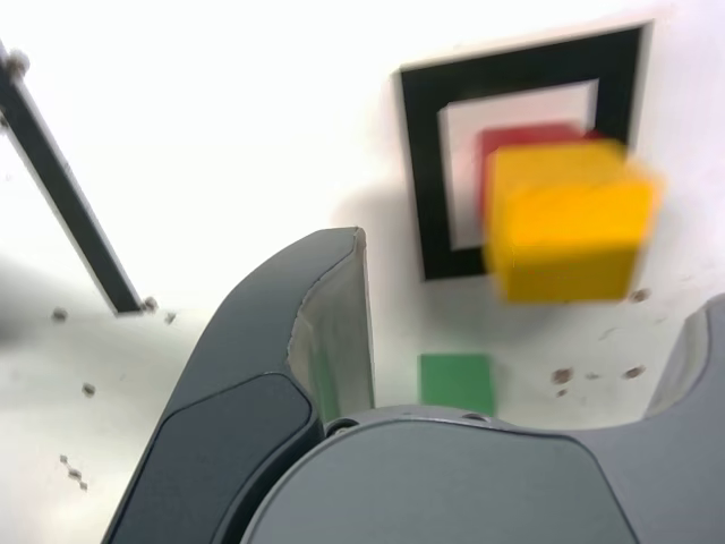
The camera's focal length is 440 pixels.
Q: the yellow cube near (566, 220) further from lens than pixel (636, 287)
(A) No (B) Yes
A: A
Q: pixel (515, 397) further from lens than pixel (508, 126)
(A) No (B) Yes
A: B
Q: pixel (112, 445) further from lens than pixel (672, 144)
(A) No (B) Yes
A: B
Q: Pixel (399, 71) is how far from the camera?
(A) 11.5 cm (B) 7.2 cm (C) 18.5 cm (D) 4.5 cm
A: C
